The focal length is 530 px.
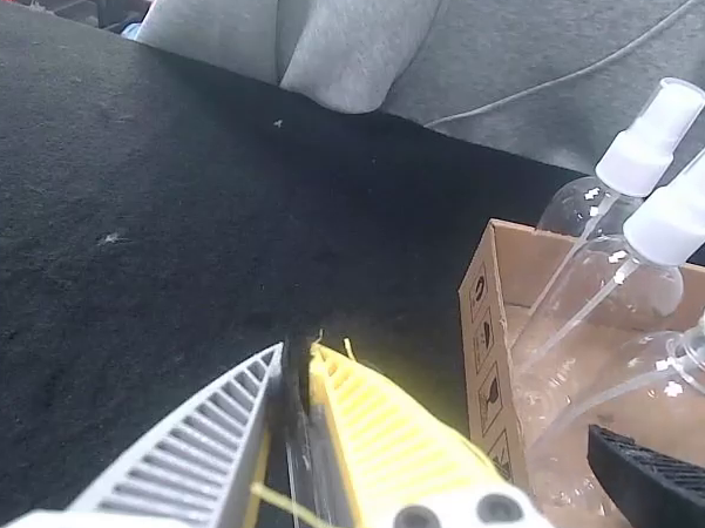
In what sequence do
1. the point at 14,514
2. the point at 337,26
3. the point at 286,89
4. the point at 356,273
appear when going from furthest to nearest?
the point at 286,89, the point at 337,26, the point at 356,273, the point at 14,514

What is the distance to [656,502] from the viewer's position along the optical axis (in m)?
0.14

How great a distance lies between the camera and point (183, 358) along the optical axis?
24.4 cm

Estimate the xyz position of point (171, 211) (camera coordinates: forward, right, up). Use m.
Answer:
(0.312, -0.106, 0.031)

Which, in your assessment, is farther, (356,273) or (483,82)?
(483,82)

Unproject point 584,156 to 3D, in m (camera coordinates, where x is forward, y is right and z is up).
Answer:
(0.431, 0.186, 0.086)

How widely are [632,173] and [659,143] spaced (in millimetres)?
14

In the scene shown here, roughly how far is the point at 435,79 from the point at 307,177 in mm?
132

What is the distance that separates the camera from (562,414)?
0.26m

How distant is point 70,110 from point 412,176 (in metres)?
0.24

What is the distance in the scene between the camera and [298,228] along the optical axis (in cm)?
32.6

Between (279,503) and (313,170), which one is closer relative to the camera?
(279,503)

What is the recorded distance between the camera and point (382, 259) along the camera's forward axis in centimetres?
32.1

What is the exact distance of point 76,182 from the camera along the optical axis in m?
0.31

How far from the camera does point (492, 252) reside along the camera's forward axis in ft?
0.89

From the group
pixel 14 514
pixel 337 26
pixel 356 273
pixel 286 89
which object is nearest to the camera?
pixel 14 514

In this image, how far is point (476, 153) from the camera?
1.444 feet

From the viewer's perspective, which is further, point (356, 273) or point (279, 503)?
point (356, 273)

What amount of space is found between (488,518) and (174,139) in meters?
0.34

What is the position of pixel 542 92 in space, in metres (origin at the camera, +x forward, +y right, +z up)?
(0.396, 0.140, 0.127)

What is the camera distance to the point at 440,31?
37.1 cm

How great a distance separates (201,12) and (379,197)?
0.664 ft

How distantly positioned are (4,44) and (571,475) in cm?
47.8
